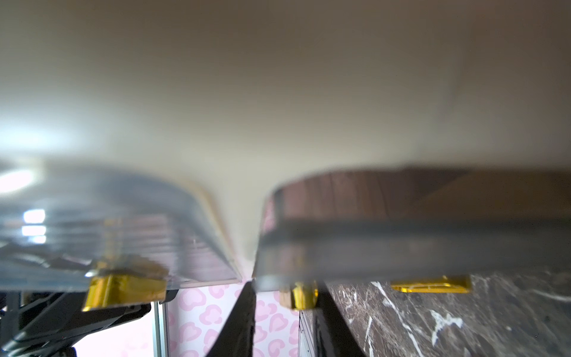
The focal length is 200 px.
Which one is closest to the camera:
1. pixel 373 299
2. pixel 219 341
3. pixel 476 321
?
pixel 219 341

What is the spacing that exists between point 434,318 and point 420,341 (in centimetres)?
3.1

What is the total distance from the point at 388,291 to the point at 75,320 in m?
0.285

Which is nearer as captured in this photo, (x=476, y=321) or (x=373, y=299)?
(x=476, y=321)

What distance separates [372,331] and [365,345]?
0.032 m

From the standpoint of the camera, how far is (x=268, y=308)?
0.598 m

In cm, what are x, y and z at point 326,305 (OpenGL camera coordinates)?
(1.6, -4.3, -7.3)

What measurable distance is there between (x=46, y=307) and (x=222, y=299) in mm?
514

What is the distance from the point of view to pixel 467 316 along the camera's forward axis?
0.481ft

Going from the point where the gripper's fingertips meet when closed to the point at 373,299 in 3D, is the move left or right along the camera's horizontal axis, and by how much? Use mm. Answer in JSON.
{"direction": "right", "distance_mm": 115}

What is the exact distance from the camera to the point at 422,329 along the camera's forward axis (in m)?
0.185

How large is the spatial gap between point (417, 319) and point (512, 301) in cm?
8.9

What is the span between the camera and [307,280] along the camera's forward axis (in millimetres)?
83

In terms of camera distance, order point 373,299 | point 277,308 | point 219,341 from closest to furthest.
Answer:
point 219,341 → point 373,299 → point 277,308

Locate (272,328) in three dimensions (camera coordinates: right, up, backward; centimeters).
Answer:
(-3.3, -42.5, -60.9)

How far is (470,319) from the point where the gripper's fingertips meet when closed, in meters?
0.150

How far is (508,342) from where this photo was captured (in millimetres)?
123

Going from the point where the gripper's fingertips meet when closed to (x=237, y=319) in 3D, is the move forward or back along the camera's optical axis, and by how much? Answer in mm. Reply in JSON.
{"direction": "back", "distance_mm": 30}

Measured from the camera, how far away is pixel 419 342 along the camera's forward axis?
0.187m

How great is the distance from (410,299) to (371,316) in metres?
0.084

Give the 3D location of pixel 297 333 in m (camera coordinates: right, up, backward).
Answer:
(0.046, -0.453, -0.628)

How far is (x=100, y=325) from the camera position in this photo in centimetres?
16.7

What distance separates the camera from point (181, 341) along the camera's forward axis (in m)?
0.572

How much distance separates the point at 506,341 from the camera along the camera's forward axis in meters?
0.124

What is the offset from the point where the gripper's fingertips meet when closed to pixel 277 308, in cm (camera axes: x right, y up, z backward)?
(-1.9, -31.3, -51.0)
